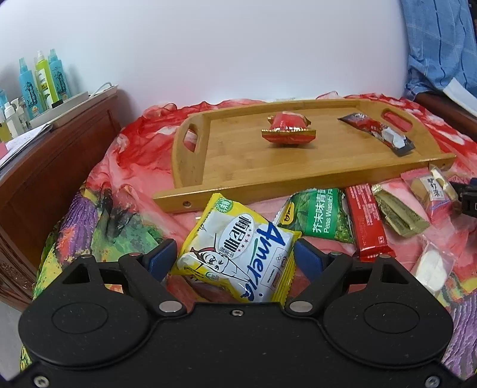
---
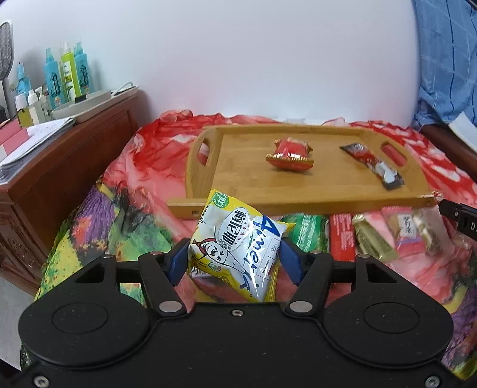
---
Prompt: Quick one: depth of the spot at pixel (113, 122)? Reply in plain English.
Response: Looks like 47 cm.

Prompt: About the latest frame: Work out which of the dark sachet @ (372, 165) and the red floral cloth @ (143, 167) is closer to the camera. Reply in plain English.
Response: the dark sachet

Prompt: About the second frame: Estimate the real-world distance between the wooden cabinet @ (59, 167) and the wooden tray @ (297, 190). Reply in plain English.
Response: 39 cm

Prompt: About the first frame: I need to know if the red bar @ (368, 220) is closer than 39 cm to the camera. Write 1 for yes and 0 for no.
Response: 1

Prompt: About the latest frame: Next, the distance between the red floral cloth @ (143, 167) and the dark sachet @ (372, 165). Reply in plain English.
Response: Roughly 39 cm.

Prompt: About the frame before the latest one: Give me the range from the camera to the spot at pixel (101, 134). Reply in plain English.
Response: About 46 cm from the camera.

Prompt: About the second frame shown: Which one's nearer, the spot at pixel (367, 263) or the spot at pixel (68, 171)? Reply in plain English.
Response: The spot at pixel (367, 263), I think.

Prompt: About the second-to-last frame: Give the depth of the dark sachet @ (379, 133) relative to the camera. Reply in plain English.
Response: The dark sachet @ (379, 133) sits about 27 cm away.

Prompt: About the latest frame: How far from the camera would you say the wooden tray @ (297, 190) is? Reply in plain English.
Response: It's about 28 cm away.

